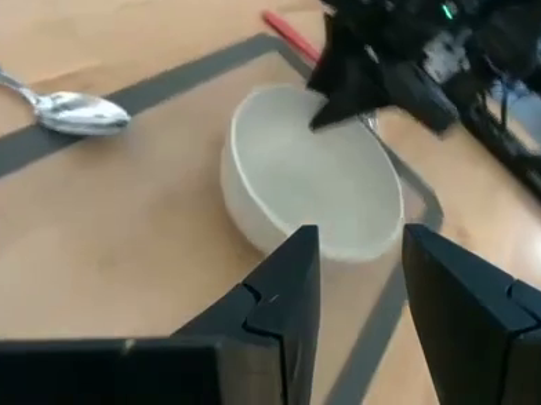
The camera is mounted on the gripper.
[INFO] lateral correction for the bowl located at (313, 178): left
[INFO] axial distance tip to the bowl located at (313, 178) (inches): 9.8
